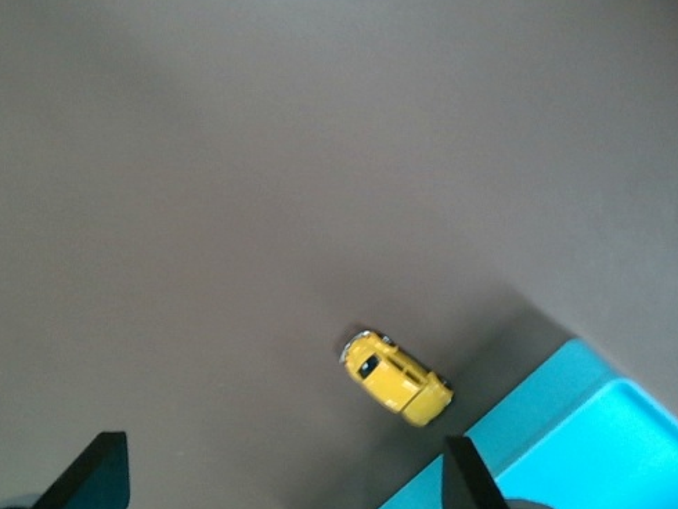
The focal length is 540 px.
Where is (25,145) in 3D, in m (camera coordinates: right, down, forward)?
(-0.291, -0.101, 0.486)

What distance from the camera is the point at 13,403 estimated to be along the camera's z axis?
1.839ft

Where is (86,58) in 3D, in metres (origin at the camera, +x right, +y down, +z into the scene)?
(-0.222, -0.172, 0.461)

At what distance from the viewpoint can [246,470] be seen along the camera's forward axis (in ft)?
1.821

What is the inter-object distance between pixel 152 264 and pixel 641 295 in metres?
0.444

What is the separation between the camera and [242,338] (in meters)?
0.517

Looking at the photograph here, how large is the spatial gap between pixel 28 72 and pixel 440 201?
384 millimetres

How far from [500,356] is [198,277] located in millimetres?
291

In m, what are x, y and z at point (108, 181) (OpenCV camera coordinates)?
(-0.213, -0.067, 0.488)

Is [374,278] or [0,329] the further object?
[0,329]

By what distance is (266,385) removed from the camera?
1.731 ft

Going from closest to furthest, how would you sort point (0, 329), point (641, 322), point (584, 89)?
point (584, 89)
point (641, 322)
point (0, 329)

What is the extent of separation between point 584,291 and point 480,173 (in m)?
0.141

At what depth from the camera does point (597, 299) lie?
477mm

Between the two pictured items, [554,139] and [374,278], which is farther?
[374,278]

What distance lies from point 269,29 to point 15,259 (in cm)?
33.2

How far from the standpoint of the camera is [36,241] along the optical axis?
0.509m

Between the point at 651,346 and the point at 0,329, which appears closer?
the point at 651,346

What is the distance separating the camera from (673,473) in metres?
0.510

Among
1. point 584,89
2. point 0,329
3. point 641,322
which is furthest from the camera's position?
point 0,329

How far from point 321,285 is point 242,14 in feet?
0.799

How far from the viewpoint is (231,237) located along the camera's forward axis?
49.1 centimetres

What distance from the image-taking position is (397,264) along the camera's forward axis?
485mm
